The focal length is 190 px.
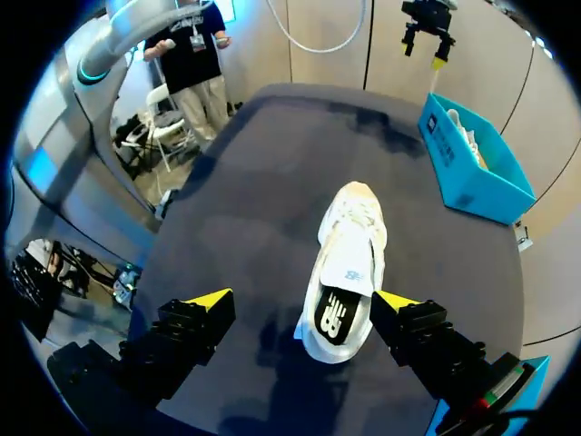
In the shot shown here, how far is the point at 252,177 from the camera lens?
410 millimetres

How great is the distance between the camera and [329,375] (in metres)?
0.22

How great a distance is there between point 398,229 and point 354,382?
0.29 metres

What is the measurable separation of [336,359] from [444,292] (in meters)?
0.25

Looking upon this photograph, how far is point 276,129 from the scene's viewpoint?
19.67 inches

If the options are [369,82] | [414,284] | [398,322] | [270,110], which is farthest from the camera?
[369,82]

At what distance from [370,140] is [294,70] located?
168.3 centimetres

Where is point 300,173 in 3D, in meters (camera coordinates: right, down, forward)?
(-0.007, -0.111, 0.411)

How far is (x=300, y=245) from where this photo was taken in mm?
329

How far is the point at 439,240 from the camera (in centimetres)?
32.0

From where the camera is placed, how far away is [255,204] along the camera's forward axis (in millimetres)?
374

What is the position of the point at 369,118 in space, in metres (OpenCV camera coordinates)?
(0.217, -0.341, 0.528)

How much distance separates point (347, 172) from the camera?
0.41m

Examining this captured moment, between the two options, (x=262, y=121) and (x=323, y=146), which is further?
(x=262, y=121)

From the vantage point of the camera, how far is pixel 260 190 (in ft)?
1.28

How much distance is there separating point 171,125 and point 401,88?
205.1cm

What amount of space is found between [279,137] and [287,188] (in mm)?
185

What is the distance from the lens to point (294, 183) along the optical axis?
39.6 cm

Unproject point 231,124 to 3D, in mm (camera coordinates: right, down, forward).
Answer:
(-235, -321, 534)

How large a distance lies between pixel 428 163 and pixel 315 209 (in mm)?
360

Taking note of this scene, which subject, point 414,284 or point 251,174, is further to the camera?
point 251,174

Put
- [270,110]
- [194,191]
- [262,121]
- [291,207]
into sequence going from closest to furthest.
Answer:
[291,207], [194,191], [262,121], [270,110]

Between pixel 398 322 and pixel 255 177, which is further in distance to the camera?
pixel 255 177
